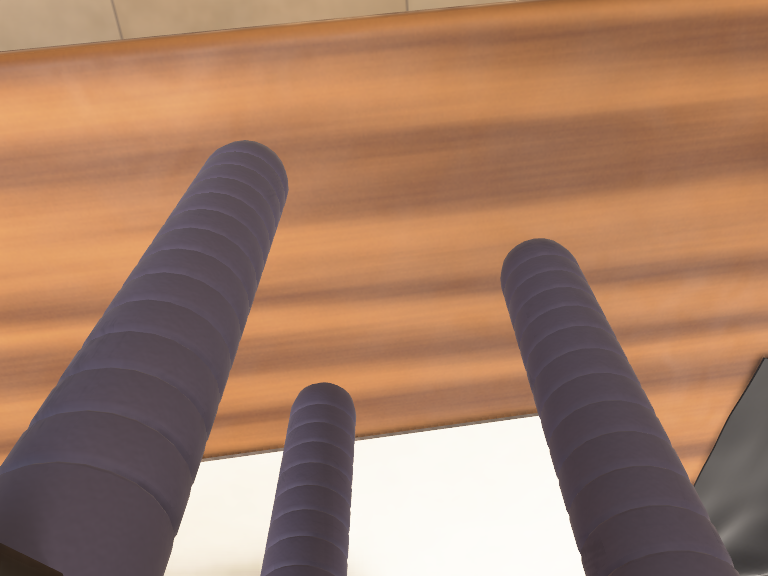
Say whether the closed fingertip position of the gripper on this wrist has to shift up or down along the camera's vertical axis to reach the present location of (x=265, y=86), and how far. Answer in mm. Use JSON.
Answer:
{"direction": "up", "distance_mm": 94}

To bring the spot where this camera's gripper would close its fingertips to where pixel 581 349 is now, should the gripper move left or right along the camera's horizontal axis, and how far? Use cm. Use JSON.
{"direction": "right", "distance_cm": 3.5}

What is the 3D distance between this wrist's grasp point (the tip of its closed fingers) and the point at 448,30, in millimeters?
185

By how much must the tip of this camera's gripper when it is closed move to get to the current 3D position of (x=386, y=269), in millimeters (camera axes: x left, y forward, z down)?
(-4, 188, -9)

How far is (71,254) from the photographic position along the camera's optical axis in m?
0.307

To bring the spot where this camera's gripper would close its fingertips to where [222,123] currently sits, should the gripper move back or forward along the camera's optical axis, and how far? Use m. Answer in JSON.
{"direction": "forward", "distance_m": 0.145}

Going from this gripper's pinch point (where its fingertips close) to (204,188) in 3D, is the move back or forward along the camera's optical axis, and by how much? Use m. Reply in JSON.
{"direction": "back", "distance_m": 0.045}

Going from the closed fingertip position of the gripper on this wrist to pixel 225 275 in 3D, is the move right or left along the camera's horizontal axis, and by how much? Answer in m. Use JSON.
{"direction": "left", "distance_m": 0.018}

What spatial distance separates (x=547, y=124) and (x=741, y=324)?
18.8 centimetres

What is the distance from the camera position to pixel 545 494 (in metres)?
0.410

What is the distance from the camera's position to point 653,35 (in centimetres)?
28.9

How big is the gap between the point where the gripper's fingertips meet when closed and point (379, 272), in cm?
18.8

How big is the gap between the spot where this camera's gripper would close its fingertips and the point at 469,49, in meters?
0.186

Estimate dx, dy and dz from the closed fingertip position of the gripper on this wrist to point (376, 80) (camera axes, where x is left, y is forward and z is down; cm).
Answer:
(0.1, 14.4, -9.8)

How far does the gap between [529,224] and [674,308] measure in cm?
11.2

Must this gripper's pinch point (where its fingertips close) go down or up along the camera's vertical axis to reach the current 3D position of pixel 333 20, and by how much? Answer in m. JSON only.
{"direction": "up", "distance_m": 0.124}

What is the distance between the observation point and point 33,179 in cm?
28.8

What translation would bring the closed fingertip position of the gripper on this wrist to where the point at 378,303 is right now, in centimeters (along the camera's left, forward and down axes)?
(0.0, 19.6, 1.0)

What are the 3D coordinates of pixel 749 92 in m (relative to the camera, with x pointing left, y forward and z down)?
(-0.188, 0.306, -0.101)

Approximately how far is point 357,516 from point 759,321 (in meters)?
0.287
